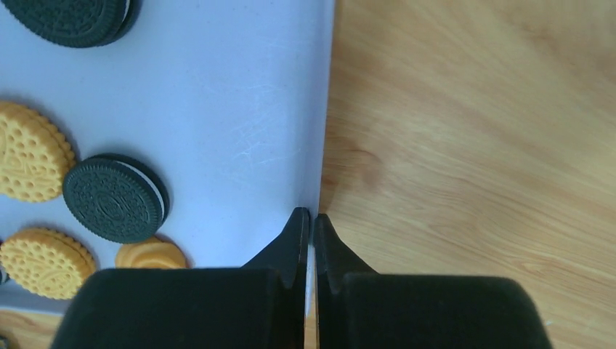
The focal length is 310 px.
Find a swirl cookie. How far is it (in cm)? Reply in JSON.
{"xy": [152, 254], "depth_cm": 15.9}
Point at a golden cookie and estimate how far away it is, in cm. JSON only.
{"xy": [37, 155], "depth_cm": 13.5}
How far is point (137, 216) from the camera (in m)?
0.144
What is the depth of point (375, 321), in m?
0.030
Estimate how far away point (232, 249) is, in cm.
16.3
